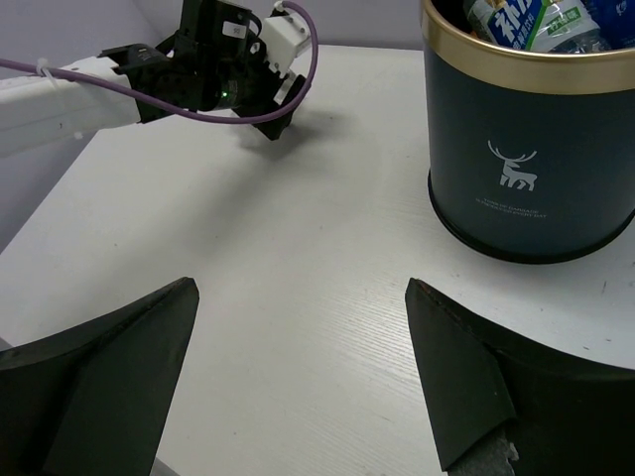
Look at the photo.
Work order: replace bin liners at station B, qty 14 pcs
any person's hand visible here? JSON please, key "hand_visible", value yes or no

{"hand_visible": "no"}

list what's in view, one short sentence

A robot arm with a purple cable, a dark bin with a gold rim holding plastic packaging, and two dark gripper fingers over a pale surface.

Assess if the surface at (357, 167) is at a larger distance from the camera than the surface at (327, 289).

yep

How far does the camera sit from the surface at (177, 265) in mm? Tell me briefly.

Looking through the camera, the surface at (177, 265) is about 578 millimeters away.

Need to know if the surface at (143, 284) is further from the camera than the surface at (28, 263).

nope

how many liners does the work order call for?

14 pcs

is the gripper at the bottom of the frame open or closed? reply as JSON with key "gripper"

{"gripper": "open"}

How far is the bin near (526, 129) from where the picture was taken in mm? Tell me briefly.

From the viewpoint of this photo, the bin near (526, 129) is 274 millimeters away.

